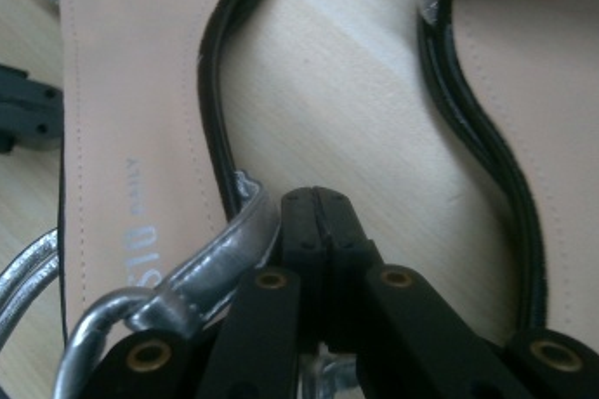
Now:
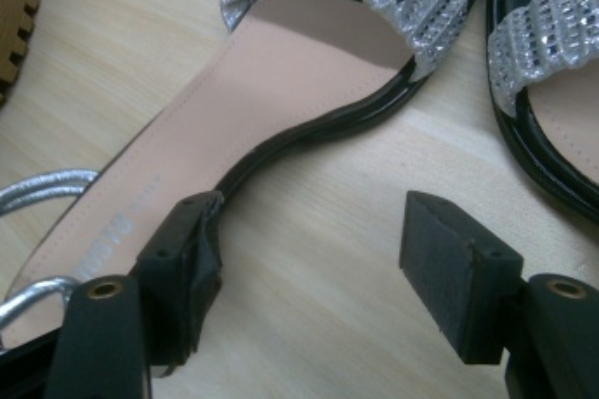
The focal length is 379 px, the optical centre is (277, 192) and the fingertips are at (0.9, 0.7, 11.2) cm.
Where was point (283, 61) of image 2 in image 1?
out of view
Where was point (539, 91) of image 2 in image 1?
out of view
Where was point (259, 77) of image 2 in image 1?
out of view
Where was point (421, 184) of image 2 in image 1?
[319, 88]
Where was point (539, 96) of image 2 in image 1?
[463, 3]
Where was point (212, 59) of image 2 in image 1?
out of view
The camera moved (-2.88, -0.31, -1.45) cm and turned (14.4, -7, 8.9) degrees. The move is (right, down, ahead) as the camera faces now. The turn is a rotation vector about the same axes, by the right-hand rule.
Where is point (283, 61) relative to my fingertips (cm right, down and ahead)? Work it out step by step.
In image 1: out of view, so can't triangulate
Depth ≈ 17.4 cm
Right of the camera = (x − centre x) × depth ÷ focal length = (283 − 277) × 17.4 ÷ 379 = 0.3 cm
Down from the camera = (y − centre y) × depth ÷ focal length = (61 − 192) × 17.4 ÷ 379 = -6.0 cm
Offset = (right, down, depth) − fingertips = (0.3, -6.0, 17.4) − (0.9, 0.7, 11.2) = (-0.6, -6.7, 6.2) cm
Between the fingers? no
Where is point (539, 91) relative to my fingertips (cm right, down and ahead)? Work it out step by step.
In image 1: out of view, so can't triangulate
Depth ≈ 13.4 cm
Right of the camera = (x − centre x) × depth ÷ focal length = (539 − 277) × 13.4 ÷ 379 = 9.3 cm
Down from the camera = (y − centre y) × depth ÷ focal length = (91 − 192) × 13.4 ÷ 379 = -3.6 cm
Offset = (right, down, depth) − fingertips = (9.3, -3.6, 13.4) − (0.9, 0.7, 11.2) = (8.4, -4.3, 2.2) cm
Between the fingers? no
